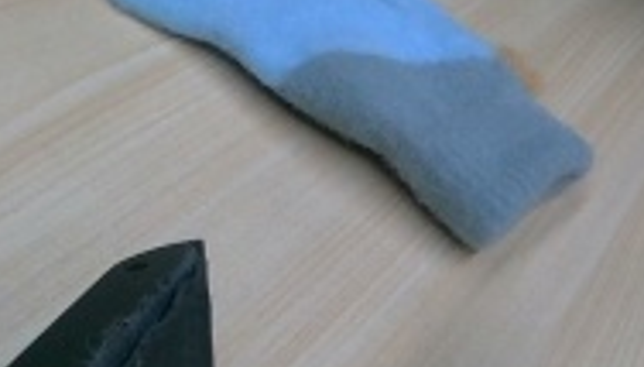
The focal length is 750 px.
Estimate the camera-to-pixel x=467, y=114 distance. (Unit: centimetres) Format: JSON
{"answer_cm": 19.0}
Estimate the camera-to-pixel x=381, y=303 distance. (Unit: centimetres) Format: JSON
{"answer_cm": 16.4}
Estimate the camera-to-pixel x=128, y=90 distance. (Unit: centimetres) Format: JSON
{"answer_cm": 18.6}
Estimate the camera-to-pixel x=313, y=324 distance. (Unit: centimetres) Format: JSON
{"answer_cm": 15.6}
